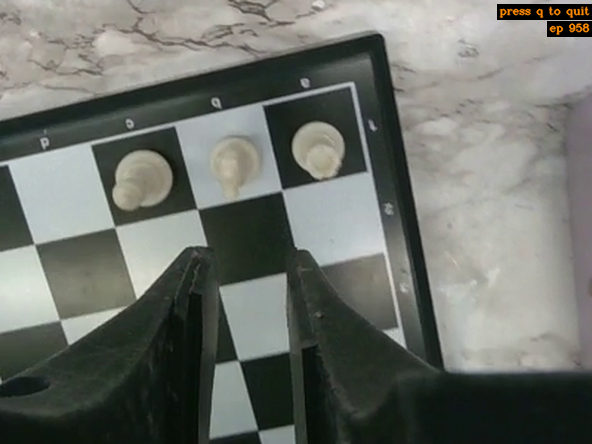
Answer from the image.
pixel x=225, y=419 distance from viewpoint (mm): 262
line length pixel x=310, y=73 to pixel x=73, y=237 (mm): 106
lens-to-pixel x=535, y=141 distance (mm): 246
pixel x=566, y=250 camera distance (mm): 261
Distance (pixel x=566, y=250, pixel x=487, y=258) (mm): 31
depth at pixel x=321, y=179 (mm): 232
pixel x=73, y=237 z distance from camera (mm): 237
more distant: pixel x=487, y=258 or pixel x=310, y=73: pixel x=487, y=258
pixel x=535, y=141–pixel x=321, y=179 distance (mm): 85
